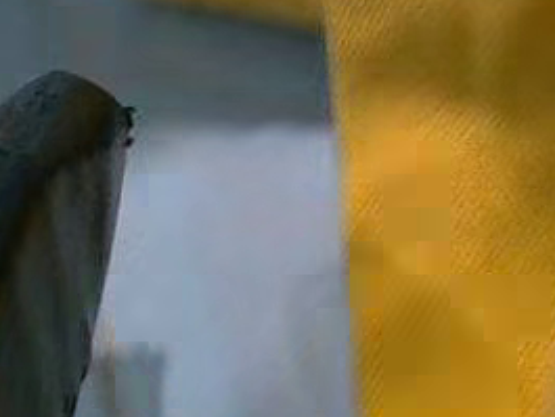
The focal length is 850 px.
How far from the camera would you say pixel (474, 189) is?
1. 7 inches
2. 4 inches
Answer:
2. 4 inches
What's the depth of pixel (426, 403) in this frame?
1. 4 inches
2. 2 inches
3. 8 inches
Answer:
1. 4 inches
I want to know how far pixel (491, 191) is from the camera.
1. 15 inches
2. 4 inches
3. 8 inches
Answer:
2. 4 inches
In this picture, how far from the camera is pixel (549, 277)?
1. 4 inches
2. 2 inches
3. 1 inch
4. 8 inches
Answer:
1. 4 inches
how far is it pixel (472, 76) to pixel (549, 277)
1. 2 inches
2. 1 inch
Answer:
2. 1 inch
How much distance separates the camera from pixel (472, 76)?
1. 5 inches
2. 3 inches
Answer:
1. 5 inches
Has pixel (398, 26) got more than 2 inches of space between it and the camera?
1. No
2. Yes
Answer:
2. Yes
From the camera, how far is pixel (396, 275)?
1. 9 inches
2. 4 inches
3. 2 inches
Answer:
2. 4 inches
